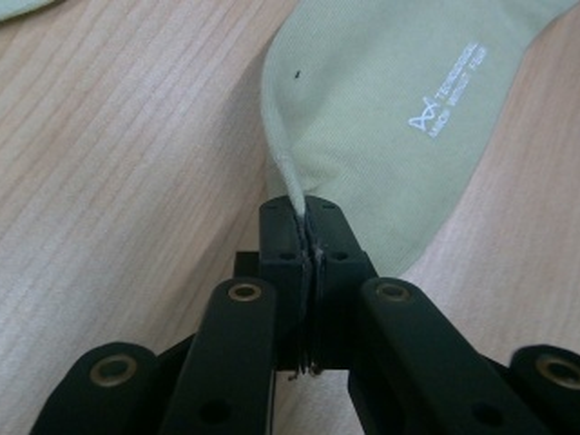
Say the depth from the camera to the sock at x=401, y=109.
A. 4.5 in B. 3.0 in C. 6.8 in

A

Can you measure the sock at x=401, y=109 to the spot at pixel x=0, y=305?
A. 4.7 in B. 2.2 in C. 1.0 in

A

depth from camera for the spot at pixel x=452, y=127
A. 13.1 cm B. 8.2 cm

A

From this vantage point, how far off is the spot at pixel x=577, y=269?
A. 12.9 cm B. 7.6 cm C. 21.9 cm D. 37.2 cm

A

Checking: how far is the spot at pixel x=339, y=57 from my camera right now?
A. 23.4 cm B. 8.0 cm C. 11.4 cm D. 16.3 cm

C

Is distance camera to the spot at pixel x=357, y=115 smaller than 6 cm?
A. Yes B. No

B

